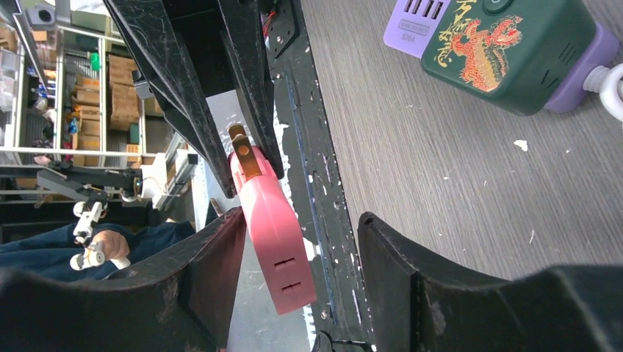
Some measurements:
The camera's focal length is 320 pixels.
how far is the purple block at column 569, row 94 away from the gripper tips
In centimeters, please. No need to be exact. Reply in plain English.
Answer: Distance is 18 centimeters.
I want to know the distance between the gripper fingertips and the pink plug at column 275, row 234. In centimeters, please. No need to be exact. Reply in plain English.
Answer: About 5 centimeters straight-line.
